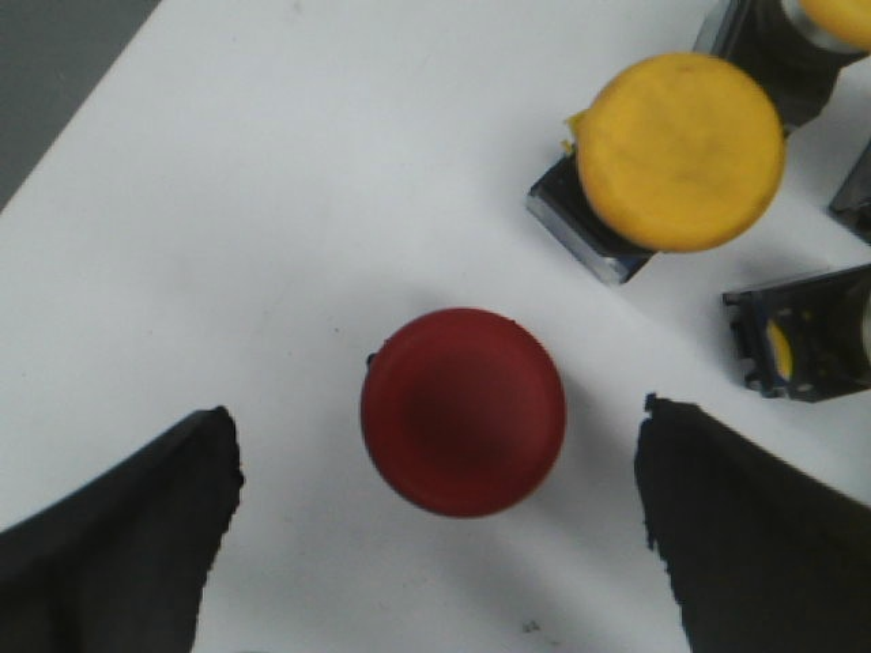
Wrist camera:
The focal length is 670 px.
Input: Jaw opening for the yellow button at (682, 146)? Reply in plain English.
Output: Side to side, the width of the yellow button at (682, 146) is about 0.037 meters.
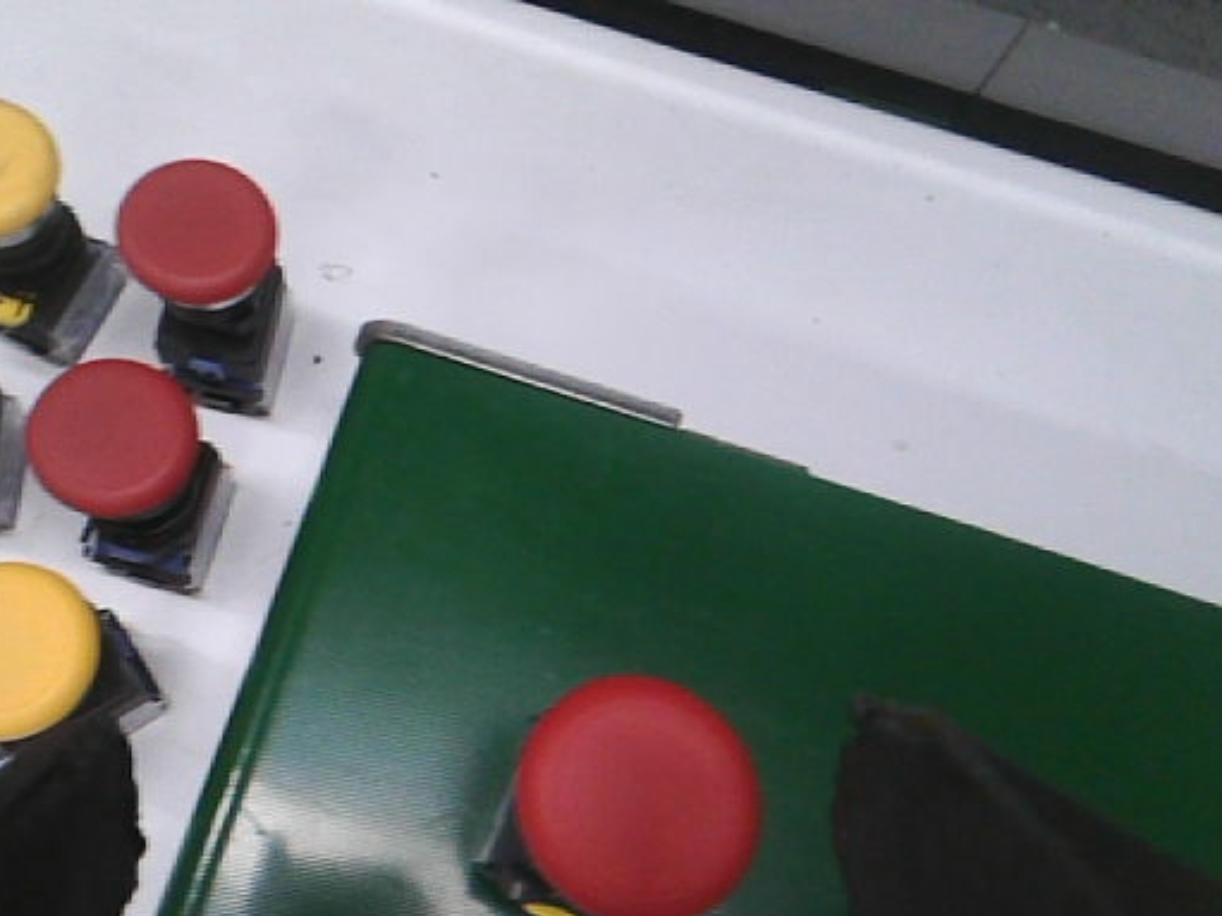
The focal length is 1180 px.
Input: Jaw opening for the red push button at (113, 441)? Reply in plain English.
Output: Side to side, the width of the red push button at (113, 441) is about 0.037 meters.
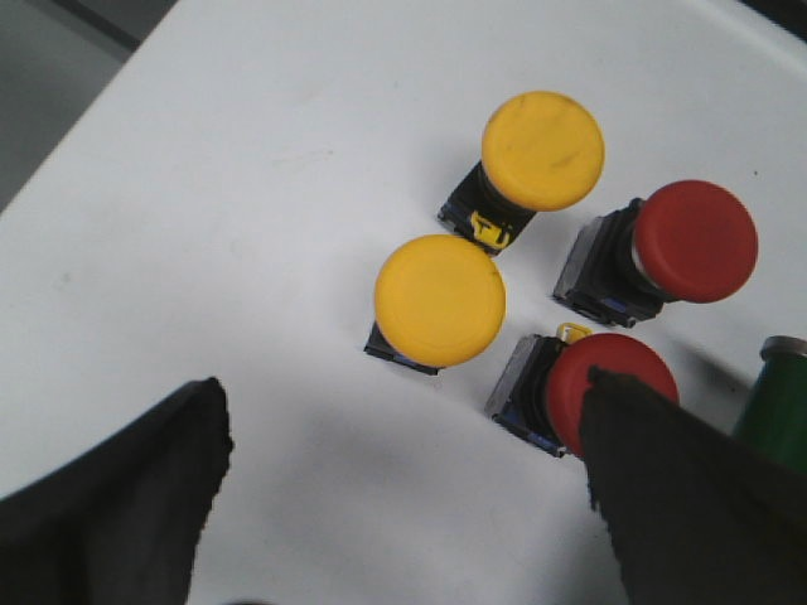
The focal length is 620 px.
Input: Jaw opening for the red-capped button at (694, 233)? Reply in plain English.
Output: Side to side, the width of the red-capped button at (694, 233) is about 0.038 meters.
